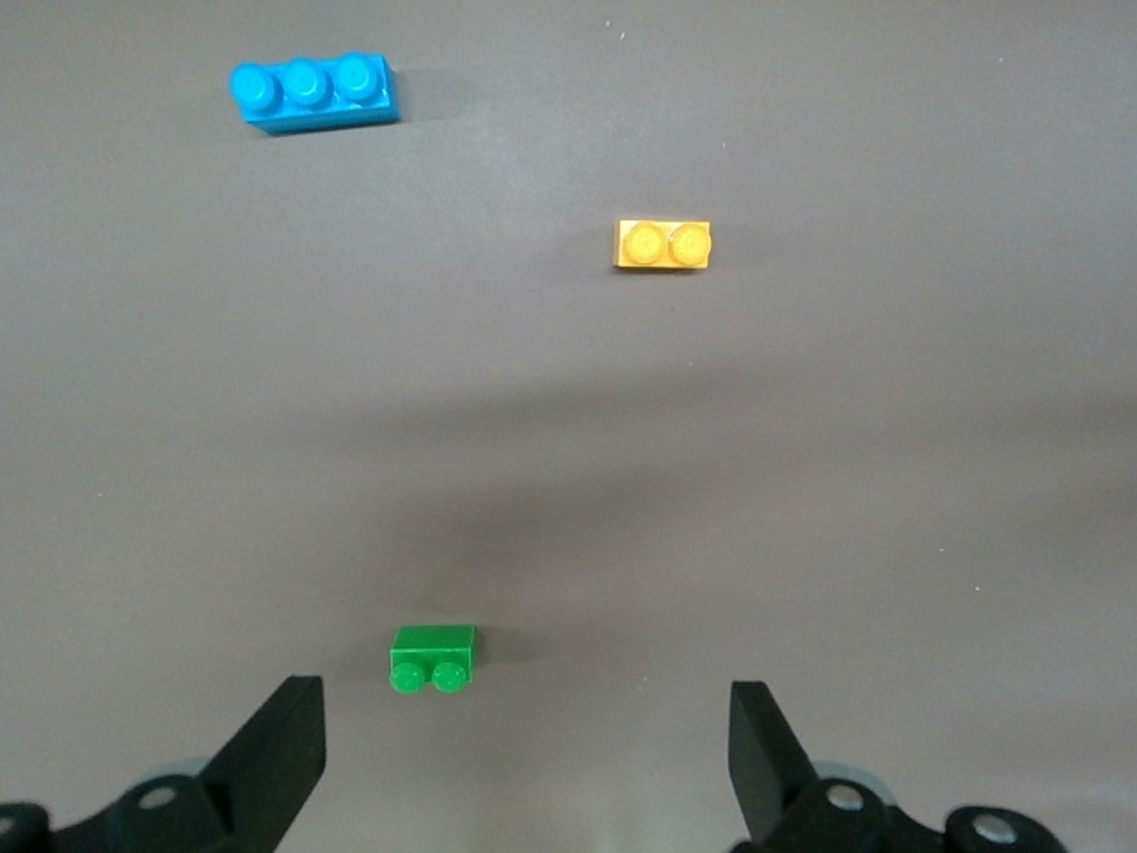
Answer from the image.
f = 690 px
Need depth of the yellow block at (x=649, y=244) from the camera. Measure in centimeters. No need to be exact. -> About 46cm.
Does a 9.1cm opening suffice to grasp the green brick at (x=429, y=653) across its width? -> Yes.
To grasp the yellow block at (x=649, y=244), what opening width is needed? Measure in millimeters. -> About 29mm.
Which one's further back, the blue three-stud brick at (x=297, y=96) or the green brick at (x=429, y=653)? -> The green brick.
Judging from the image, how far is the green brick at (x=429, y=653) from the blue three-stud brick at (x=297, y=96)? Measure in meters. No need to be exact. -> About 0.40m.
